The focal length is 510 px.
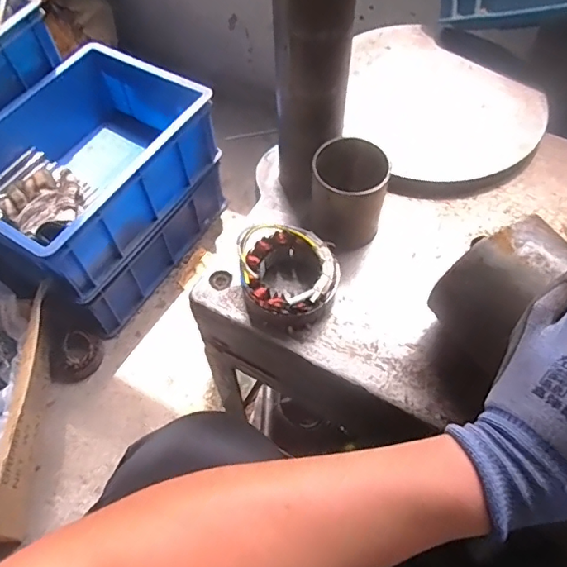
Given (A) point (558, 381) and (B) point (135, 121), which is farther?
(B) point (135, 121)

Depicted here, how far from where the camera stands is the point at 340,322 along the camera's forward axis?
0.468m

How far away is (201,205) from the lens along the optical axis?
3.392 ft

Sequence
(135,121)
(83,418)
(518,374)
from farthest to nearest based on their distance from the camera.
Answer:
(135,121) → (83,418) → (518,374)

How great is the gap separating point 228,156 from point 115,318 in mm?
473

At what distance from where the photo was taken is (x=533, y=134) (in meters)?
0.558

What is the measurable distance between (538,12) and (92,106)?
2.594ft

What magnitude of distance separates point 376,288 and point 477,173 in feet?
0.555

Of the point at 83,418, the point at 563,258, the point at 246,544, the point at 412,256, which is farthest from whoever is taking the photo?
the point at 83,418

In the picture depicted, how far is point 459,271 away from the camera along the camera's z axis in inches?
15.14

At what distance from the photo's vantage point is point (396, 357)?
450 mm

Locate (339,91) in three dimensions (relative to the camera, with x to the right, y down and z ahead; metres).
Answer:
(0.049, -0.168, 0.445)

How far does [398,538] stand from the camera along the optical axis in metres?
0.299

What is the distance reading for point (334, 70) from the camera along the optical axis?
0.425 m

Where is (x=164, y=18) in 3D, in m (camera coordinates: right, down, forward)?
(-0.287, -0.642, 1.235)

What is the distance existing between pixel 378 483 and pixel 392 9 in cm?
95.4

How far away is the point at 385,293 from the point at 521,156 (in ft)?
0.713

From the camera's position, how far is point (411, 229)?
0.521m

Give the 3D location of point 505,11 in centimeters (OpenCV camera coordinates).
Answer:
(25.6, -31.3, 58.8)

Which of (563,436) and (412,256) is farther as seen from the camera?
(412,256)

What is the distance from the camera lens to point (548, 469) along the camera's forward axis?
29.0 centimetres

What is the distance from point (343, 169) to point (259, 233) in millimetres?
98

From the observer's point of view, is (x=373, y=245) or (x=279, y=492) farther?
(x=373, y=245)
